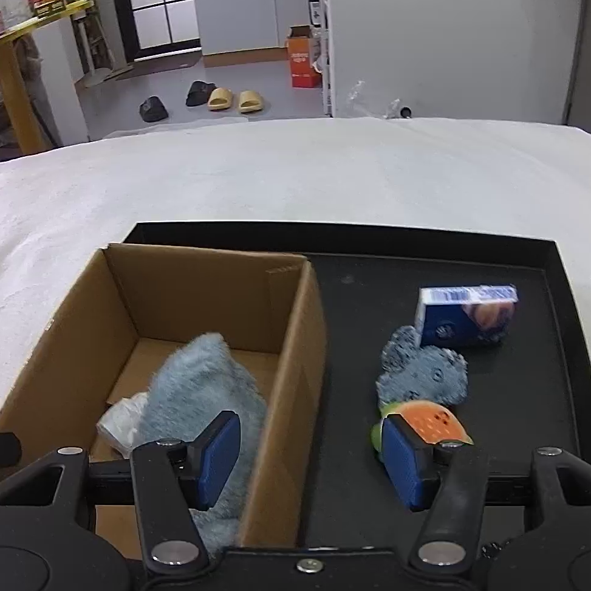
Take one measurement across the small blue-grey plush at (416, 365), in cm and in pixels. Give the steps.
Physical size ≈ 5.4 cm
Endpoints: (383, 366), (466, 364)
Size in the image = √((466 - 383)² + (366 - 364)²) = 83 px
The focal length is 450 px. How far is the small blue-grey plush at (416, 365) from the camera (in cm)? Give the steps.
Distance = focal length · physical size / size in the image = 450 · 5.4 / 83 = 29.3 cm
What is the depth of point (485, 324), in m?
0.286
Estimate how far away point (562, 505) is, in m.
0.063
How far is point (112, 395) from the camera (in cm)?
28.2
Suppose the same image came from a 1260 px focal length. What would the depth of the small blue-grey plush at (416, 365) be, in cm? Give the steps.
Distance = focal length · physical size / size in the image = 1260 · 5.4 / 83 = 82.0 cm
